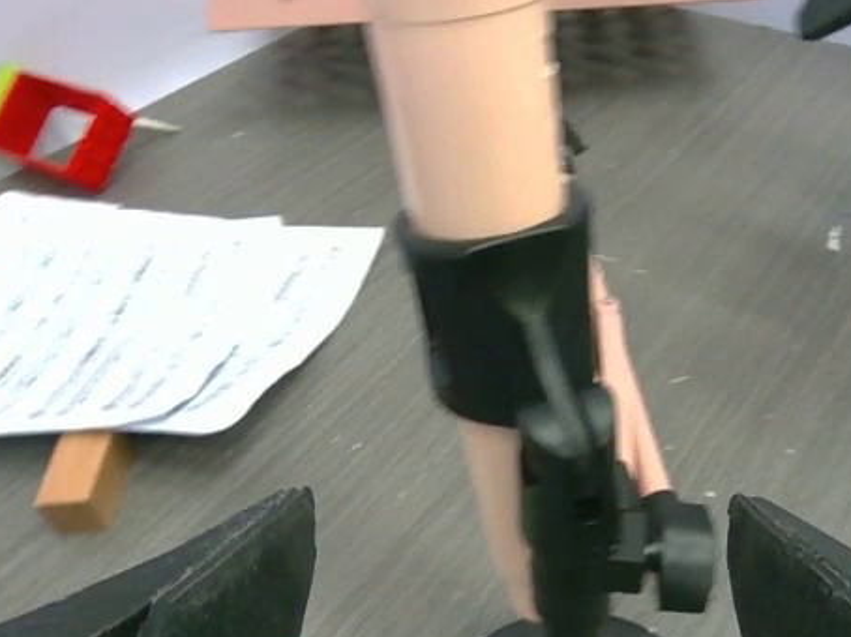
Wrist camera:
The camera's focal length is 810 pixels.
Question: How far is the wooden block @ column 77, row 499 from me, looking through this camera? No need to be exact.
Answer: around 14 inches

